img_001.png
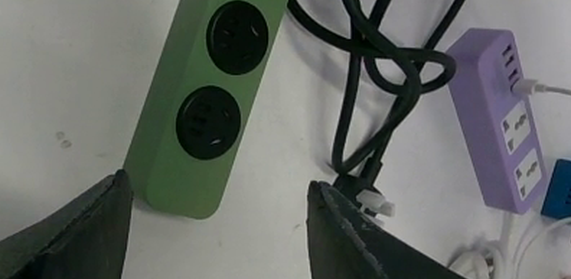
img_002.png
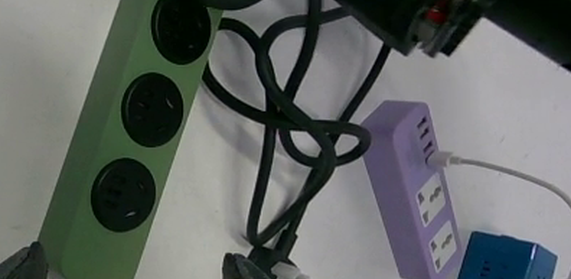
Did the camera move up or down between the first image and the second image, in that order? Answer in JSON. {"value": "up"}
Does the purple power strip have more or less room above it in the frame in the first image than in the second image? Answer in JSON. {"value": "less"}
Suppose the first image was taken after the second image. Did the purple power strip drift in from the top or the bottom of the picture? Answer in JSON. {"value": "the bottom"}
